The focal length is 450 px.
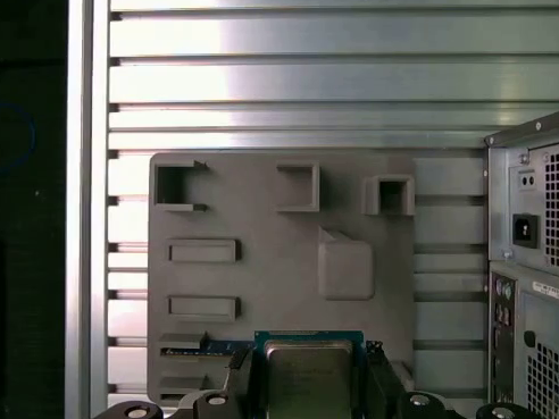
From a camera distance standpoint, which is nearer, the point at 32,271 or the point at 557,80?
the point at 557,80

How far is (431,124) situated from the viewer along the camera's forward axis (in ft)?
1.215

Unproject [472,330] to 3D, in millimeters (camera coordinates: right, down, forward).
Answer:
(159, 100, 372)

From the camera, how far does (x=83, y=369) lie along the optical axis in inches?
15.37

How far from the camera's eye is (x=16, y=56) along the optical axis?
126.8 centimetres

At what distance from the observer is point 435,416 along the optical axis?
102 millimetres

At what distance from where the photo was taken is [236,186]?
372 mm

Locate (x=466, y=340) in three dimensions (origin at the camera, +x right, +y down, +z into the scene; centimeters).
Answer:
(15.5, 10.8, 37.4)

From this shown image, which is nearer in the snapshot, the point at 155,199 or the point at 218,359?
the point at 155,199

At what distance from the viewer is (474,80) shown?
36.7 centimetres

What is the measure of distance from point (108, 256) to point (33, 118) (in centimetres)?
108.6

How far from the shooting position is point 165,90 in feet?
1.247

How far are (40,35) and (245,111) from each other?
1179mm

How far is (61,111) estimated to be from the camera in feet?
4.149

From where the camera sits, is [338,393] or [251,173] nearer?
[338,393]

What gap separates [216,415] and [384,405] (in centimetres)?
4.4

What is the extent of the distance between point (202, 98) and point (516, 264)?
28.3 cm

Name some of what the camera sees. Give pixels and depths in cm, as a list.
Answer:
- grey fixture tray [283,219]: 37.0 cm
- cpu [308,386]: 15.2 cm
- worktop [260,26]: 37.5 cm
